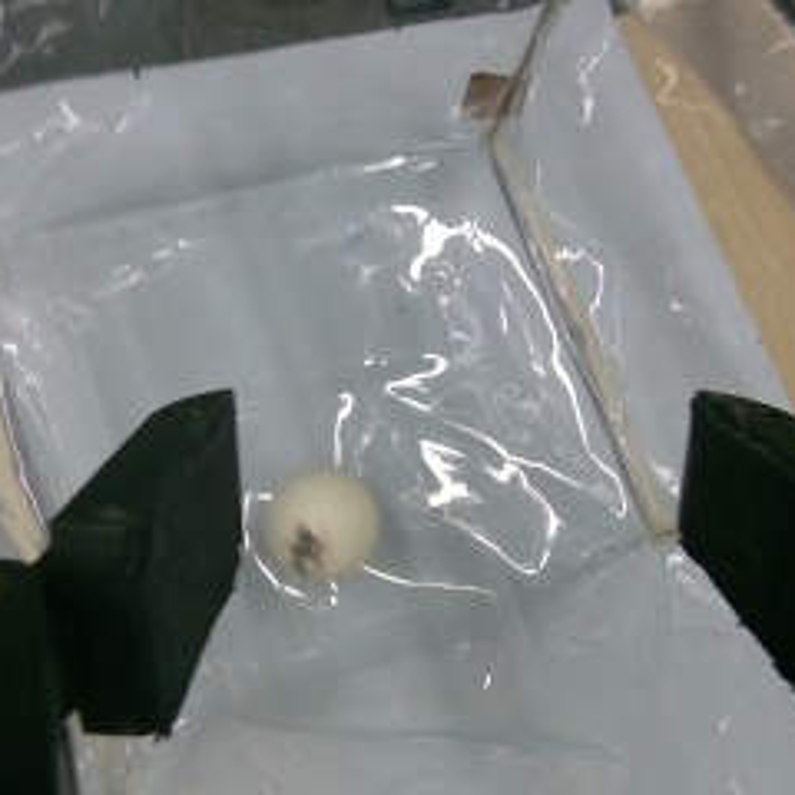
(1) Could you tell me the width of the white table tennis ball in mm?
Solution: 45
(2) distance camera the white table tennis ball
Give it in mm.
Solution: 287
